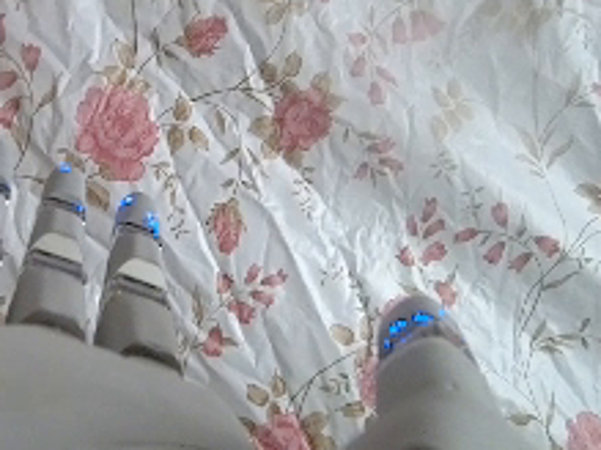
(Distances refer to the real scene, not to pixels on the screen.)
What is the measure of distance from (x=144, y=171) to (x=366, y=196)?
0.218 metres

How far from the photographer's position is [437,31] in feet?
2.129

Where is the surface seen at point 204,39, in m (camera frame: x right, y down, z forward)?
(-0.091, -0.161, 0.565)

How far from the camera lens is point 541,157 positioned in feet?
2.287

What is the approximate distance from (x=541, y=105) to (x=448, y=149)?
0.353ft

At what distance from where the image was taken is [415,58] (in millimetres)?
640

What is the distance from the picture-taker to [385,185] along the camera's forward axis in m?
0.635

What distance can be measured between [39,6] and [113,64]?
8.3 cm

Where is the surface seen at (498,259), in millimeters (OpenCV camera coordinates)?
(179, 28, 680)

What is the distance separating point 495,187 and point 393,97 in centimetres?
13.0

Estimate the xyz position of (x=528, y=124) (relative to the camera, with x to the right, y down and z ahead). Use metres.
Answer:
(0.210, -0.094, 0.688)

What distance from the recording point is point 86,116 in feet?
1.707

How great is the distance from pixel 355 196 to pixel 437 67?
0.466 feet

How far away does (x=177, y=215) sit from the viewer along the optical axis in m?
0.554

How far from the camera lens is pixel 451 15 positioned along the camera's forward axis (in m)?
0.652

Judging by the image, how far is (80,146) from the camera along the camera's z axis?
517 mm

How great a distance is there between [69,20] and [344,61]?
26.1cm

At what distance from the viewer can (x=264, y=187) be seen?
23.30 inches
